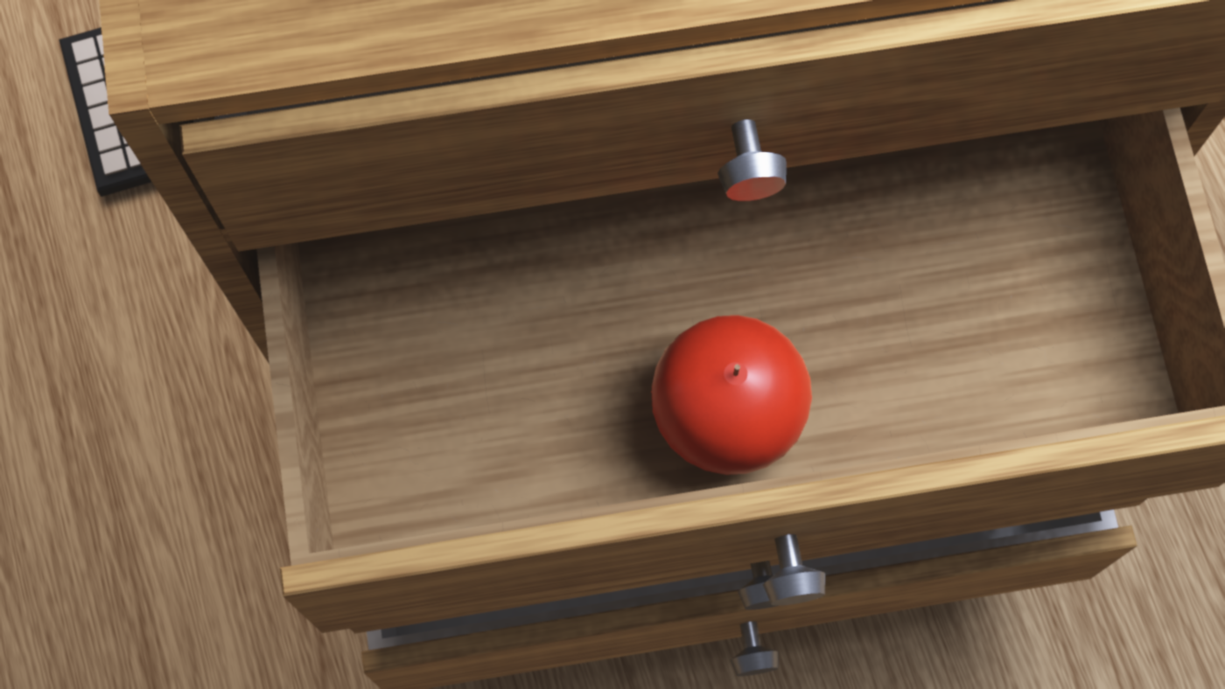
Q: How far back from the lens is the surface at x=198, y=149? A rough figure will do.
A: 65 cm
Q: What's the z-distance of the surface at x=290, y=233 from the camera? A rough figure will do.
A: 74 cm
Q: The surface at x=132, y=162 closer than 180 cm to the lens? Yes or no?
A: yes
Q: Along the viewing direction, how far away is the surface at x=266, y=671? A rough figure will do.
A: 119 cm
